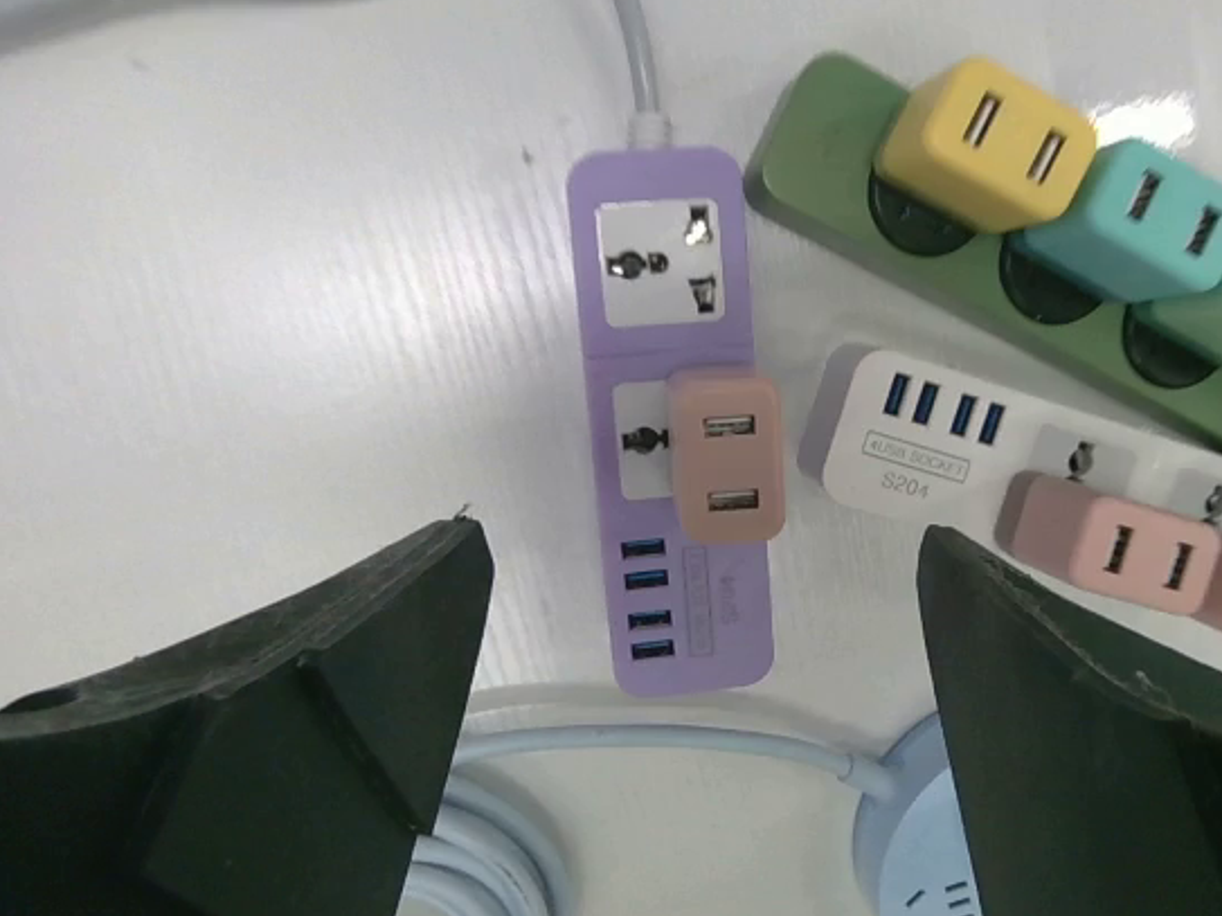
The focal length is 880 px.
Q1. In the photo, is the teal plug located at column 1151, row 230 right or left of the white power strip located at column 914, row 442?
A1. Right

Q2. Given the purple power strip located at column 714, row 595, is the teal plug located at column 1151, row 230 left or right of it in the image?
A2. Right

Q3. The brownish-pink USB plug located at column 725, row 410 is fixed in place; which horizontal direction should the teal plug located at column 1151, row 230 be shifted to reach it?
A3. Left

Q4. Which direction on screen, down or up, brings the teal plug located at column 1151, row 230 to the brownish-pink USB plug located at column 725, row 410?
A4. Down

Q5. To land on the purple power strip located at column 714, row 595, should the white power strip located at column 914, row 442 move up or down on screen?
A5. Down

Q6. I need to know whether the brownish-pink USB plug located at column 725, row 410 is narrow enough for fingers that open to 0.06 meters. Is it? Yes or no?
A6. Yes

